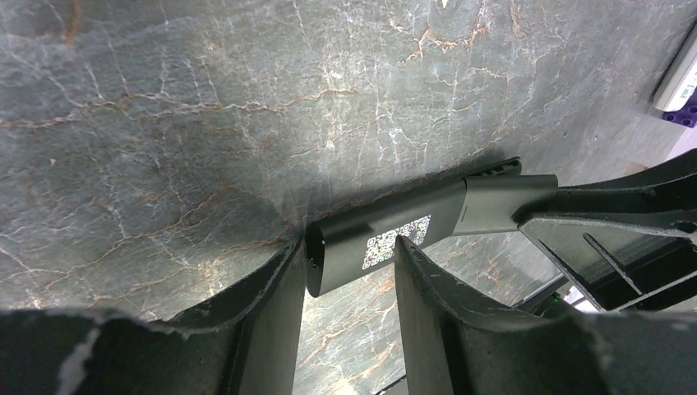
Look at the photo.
Tell me the distance between the spot at (256,315) and the spot at (515,335). Report lengths in cm. Just the number. 5.0
Can you tell how far the spot at (584,278) is from the camera (cm)? Just the number. 21.6
How far is the spot at (259,215) located from the spot at (334,187) (cm)? Just the number. 3.3
Does the spot at (334,187) or the spot at (515,335) sit farther from the camera? spot at (334,187)
Give an estimate of the distance between the spot at (25,220) and the spot at (584,278). Report lengths in cm. Just the number. 26.2
